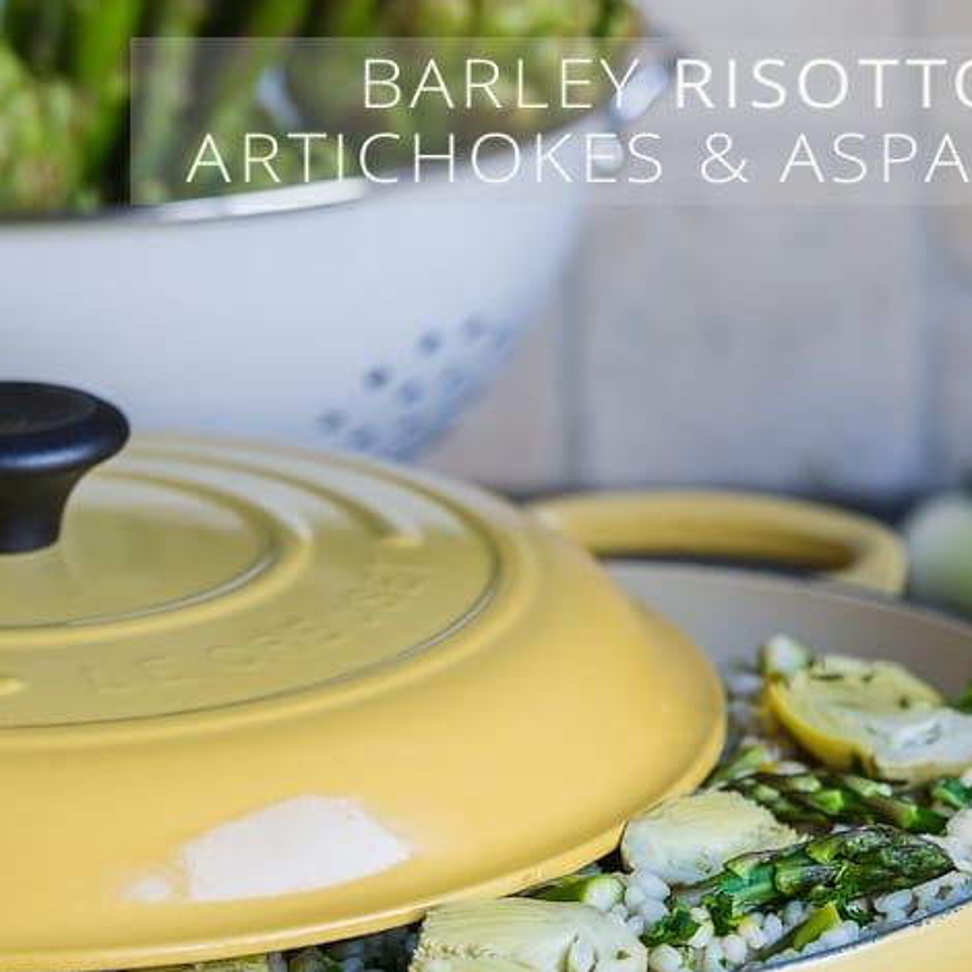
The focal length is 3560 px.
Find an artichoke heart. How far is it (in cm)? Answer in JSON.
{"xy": [520, 956], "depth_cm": 71.8}
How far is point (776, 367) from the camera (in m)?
1.37
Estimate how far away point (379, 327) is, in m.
1.04
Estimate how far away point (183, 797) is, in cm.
72.7
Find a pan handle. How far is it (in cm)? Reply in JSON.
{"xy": [735, 532], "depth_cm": 102.4}
